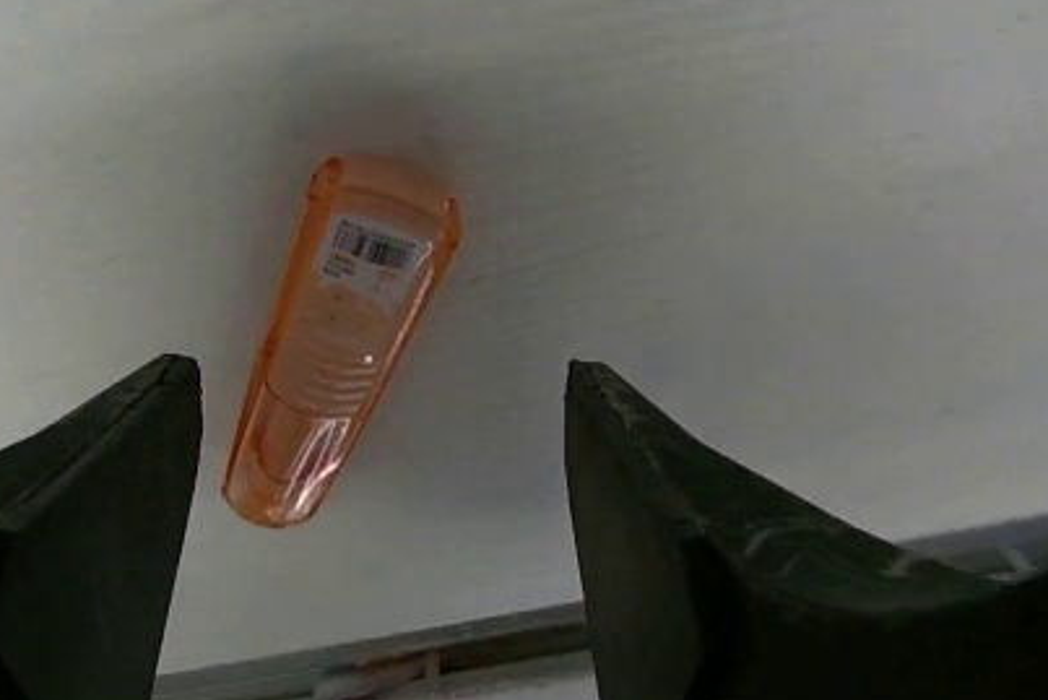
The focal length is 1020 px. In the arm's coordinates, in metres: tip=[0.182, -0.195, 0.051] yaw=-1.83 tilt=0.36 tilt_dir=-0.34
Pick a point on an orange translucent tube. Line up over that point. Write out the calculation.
Orange translucent tube: at (341, 342)
Going straight down, the gripper lands at: (379, 276)
Offset right in the picture ≈ -0.007 m
Offset up in the picture ≈ -0.014 m
Picture right, in the arm's axes = (cos(yaw), sin(yaw)) = (cos(-1.83), sin(-1.83)) = (-0.256, -0.967)
Picture up, in the arm's axes = (-sin(yaw), cos(yaw)) = (0.967, -0.256)
Move = offset right × picture right + offset up × picture up = -0.007 × (-0.256, -0.967) + (-0.014) × (0.967, -0.256) = (-0.012, 0.010) m
New position = tip + move = (0.182, -0.195) + (-0.012, 0.010) = (0.170, -0.185) m
Distance to move = √((-0.012)² + 0.010²) = 0.016 m
Lined up before the move (within 0.02 m)? 0.016 < 0.02, so yes
